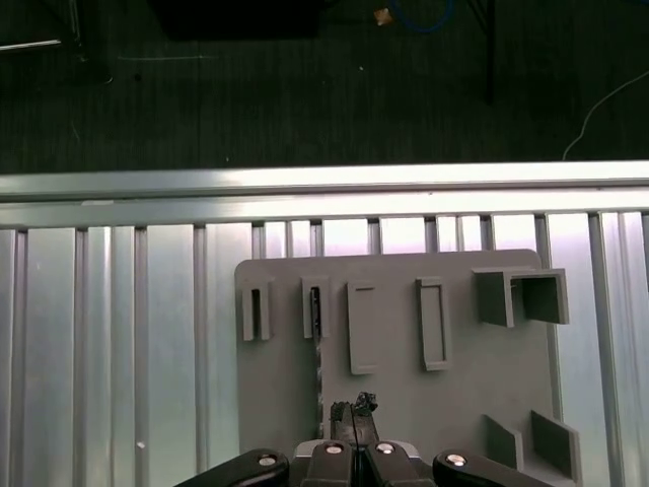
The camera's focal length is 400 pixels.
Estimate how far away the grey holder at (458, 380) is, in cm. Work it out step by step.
Actual span ≈ 20.9 cm
Opposite edges: (239, 377), (551, 368)
Span in the image = √((551 − 239)² + (377 − 368)²) = 312 px
Depth = focal length × actual span / span in the image = 400 × 20.9 / 312 = 26.8 cm
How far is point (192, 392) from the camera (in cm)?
26.5
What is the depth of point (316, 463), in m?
0.102
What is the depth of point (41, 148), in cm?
109.2
